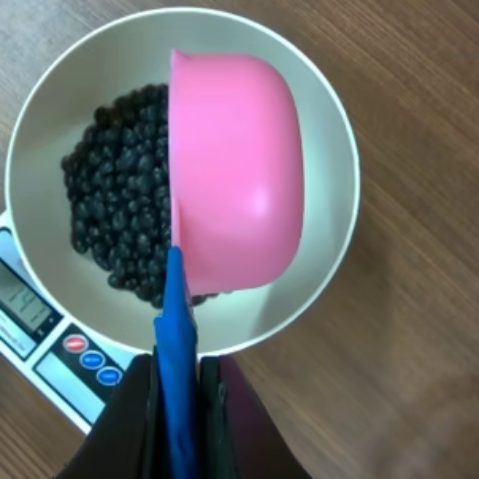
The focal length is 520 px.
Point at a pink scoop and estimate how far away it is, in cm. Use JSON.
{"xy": [233, 121], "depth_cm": 13.0}
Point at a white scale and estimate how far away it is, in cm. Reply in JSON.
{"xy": [64, 359], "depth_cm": 31.7}
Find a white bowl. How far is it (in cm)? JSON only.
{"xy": [114, 61], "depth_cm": 27.4}
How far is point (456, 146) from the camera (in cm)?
34.4
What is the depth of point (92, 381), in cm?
31.5
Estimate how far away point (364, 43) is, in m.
0.354
